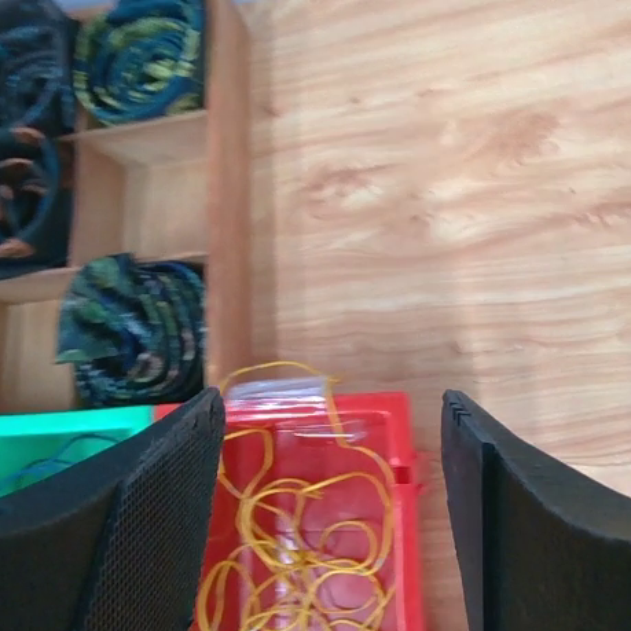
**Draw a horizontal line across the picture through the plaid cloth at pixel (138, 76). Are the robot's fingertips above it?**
No

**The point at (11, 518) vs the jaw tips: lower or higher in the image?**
Lower

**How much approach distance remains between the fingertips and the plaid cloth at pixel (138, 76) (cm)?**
26.6 centimetres

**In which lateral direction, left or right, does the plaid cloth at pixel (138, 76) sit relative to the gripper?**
Left

